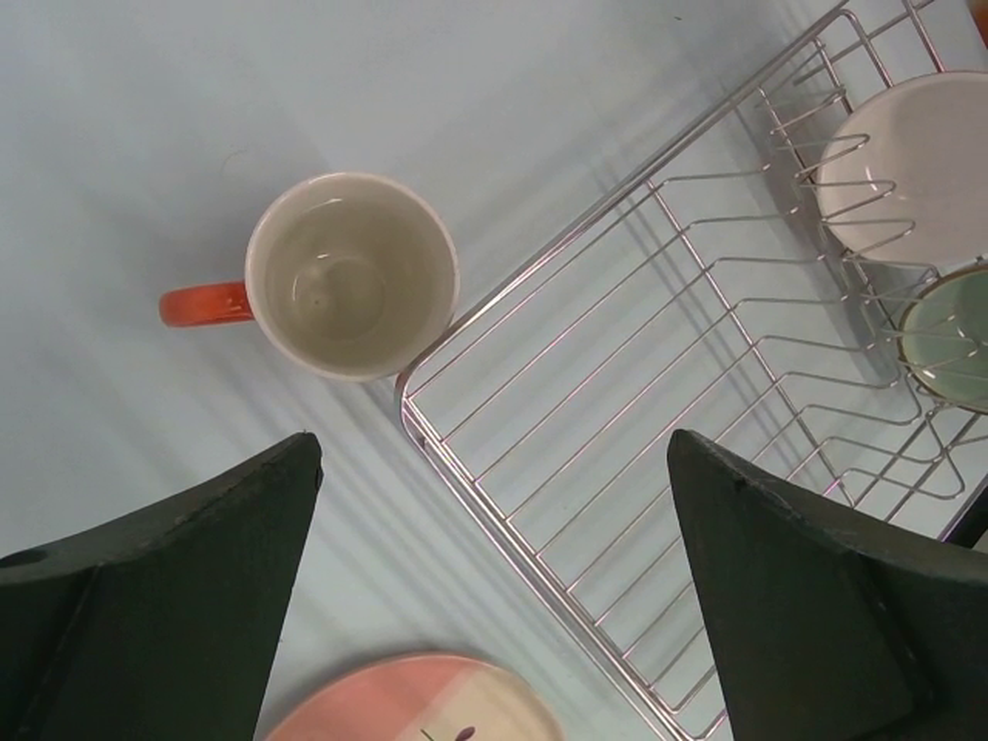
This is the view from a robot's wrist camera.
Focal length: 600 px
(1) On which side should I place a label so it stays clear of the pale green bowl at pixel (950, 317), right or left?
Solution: Left
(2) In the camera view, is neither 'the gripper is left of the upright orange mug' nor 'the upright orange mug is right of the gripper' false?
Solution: No
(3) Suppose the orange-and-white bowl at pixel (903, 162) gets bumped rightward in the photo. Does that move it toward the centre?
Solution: No
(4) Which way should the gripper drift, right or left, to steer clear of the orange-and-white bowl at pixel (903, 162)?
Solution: Left
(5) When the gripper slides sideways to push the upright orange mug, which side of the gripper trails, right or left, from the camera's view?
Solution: Right
